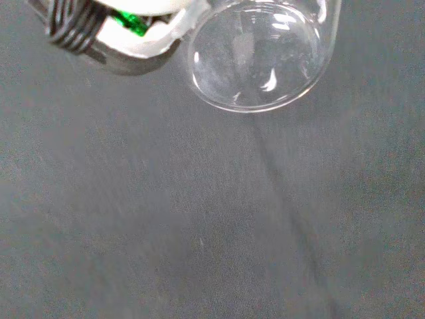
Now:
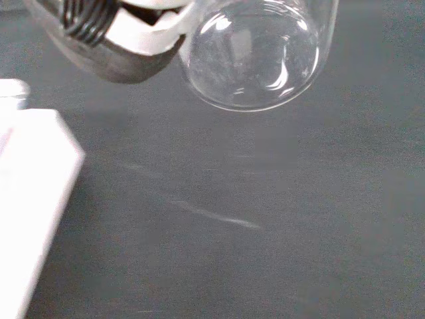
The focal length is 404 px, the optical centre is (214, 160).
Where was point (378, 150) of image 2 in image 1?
[51, 114]
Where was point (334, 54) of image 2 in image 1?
[22, 22]
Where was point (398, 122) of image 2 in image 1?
[76, 79]
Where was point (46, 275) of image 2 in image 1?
out of view
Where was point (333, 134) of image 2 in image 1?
[4, 108]
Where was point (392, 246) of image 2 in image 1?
[46, 216]
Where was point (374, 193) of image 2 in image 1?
[37, 162]
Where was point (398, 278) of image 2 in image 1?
[45, 250]
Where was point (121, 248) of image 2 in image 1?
out of view
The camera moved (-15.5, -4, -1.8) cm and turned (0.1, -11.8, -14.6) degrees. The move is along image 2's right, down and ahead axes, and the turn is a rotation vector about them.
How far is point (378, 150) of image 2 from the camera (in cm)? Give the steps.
Same point in image 1: (51, 114)
Lens distortion: small
Without the rotation = (51, 114) rotated by (-0.1, 11.8, 14.6) degrees = (156, 90)
Disparity in x = 156 - 378 = -222 px
Pixels from centre = 156 - 214 = -58 px
Depth = (focal length × move right - pixels from centre × move ahead) / disparity = (404 × (-15.5) - (-58) × (-1.8)) / (-222) = (-6262 - 104.4) / (-222) = -6366.4 / (-222) = 28.7 cm
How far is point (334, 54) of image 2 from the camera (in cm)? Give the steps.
Same point in image 1: (22, 22)
Lens distortion: small
Without the rotation = (22, 22) rotated by (-0.1, 11.8, 14.6) degrees = (153, 0)
Disparity in x = 153 - 334 = -181 px
Pixels from centre = 153 - 214 = -61 px
Depth = (focal length × move right - pixels from centre × move ahead) / disparity = (404 × (-15.5) - (-61) × (-1.8)) / (-181) = (-6262 - 109.8) / (-181) = -6371.8 / (-181) = 35.2 cm
